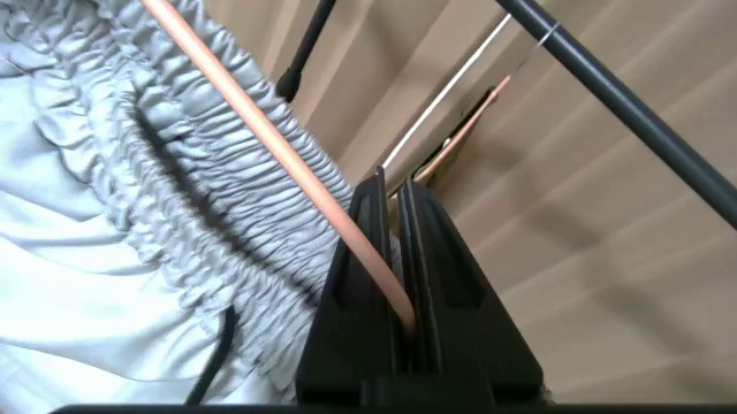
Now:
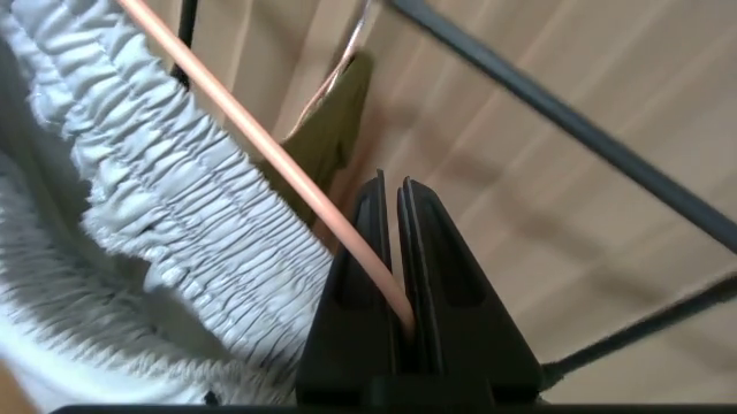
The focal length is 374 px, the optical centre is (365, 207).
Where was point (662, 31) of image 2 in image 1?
out of view
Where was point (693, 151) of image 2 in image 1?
out of view
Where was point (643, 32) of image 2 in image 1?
out of view
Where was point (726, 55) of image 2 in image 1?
out of view
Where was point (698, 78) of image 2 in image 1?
out of view
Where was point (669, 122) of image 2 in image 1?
out of view
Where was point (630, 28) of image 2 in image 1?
out of view
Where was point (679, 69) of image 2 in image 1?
out of view
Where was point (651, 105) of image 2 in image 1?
out of view
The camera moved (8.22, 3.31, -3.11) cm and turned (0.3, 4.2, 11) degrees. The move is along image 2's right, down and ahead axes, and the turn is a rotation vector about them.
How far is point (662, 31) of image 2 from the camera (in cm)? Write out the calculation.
Same point in image 1: out of view, so can't triangulate
Depth ≈ 48.2 cm
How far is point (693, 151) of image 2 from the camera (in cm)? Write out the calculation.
Same point in image 1: out of view, so can't triangulate
Depth ≈ 55.3 cm
